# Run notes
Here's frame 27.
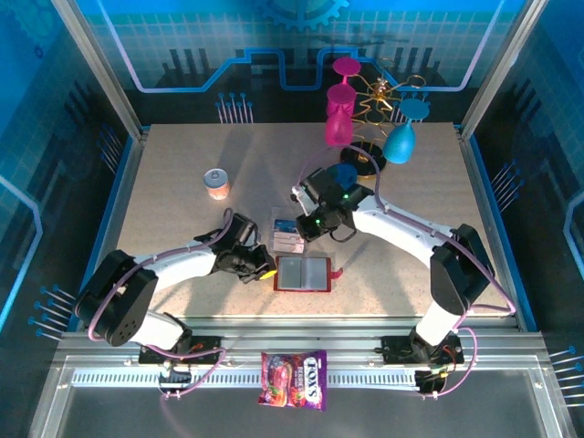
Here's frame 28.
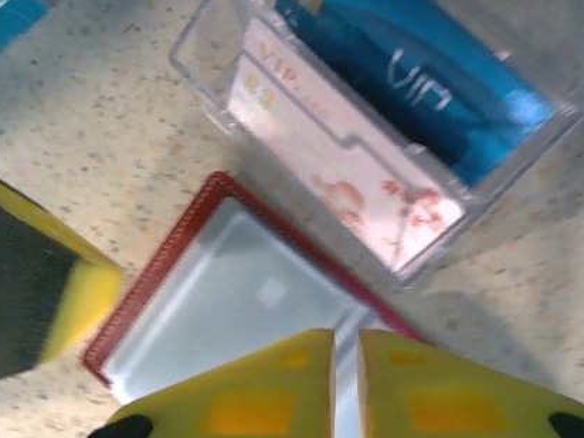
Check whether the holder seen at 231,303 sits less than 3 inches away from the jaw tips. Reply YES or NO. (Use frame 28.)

NO

